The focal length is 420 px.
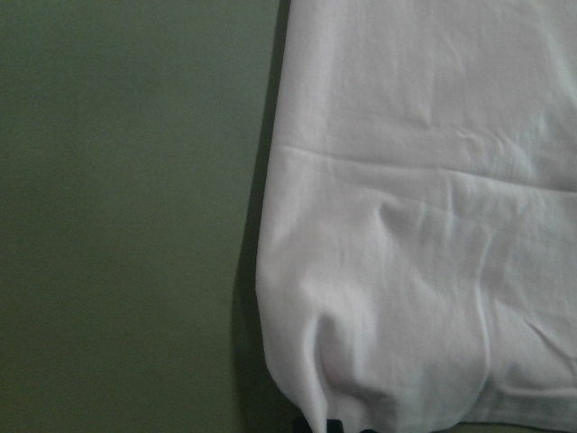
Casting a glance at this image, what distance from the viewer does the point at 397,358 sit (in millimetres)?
162

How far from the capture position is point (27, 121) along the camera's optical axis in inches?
6.28

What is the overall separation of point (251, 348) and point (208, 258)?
3.9 cm

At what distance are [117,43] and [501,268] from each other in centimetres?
18.7

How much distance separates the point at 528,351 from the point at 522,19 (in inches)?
6.13

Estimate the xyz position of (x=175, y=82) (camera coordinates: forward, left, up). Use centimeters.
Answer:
(17.1, 4.6, 5.6)

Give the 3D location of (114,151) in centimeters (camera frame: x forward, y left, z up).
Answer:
(16.3, 6.8, 2.6)

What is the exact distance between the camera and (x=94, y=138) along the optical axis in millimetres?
163

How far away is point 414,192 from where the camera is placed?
179mm

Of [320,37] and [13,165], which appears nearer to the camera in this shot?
[13,165]

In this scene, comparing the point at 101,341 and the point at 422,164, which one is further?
the point at 422,164

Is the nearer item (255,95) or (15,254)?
(15,254)

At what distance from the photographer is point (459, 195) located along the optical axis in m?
0.18

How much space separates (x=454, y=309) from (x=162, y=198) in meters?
0.13

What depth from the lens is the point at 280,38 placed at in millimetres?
181

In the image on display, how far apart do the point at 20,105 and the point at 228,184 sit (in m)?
0.09

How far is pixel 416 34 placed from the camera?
0.19 metres

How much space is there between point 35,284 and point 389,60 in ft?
0.56

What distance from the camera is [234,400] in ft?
0.52

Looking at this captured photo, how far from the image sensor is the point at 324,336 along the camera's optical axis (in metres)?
0.16

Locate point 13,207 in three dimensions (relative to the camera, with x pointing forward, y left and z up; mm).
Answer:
(155, 102, 4)
